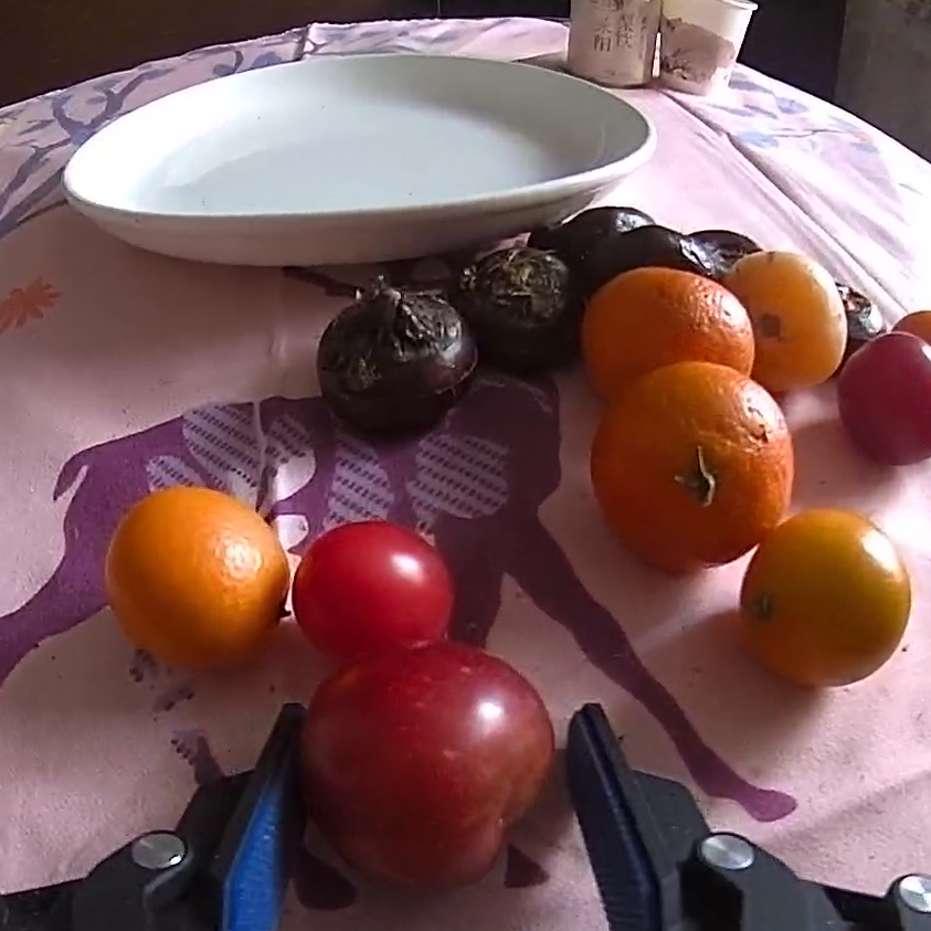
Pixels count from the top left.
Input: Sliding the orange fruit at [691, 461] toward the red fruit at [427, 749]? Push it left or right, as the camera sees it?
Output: Left
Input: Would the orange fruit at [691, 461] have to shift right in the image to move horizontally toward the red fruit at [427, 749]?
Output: No
